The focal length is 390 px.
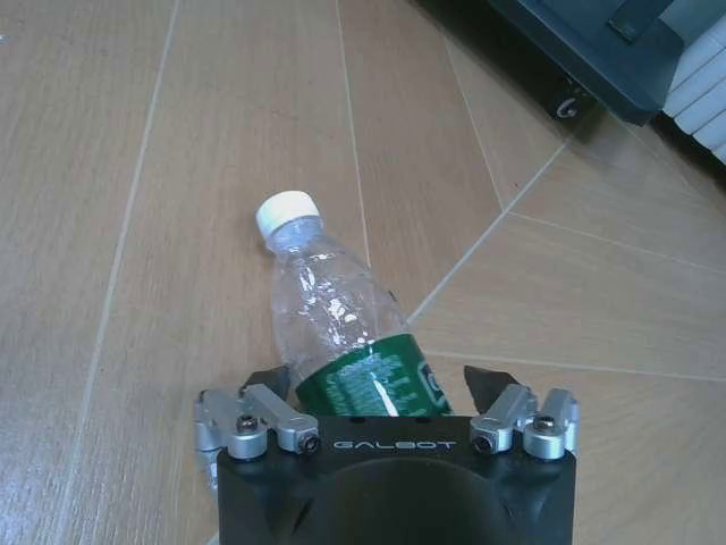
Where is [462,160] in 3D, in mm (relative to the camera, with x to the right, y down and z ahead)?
(93, -87, 360)

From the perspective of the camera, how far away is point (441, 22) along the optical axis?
0.478 m

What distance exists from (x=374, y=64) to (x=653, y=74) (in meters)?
0.350

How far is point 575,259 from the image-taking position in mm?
362

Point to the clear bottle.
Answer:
(342, 334)

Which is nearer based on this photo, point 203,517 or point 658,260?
point 203,517

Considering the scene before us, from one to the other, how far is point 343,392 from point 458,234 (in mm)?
187

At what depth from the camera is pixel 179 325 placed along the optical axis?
196mm

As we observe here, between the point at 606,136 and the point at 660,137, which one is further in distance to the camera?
the point at 660,137

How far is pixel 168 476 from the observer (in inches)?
6.52

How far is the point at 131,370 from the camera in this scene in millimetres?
178

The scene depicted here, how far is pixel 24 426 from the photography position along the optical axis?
6.09 inches

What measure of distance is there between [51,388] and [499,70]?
0.523m

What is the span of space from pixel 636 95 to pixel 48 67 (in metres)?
0.513

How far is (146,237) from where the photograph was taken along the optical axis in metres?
0.210

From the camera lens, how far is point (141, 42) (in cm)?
27.2

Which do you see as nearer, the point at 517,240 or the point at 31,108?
the point at 31,108

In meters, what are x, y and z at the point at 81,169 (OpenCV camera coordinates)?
(-0.152, -0.047, 0.212)
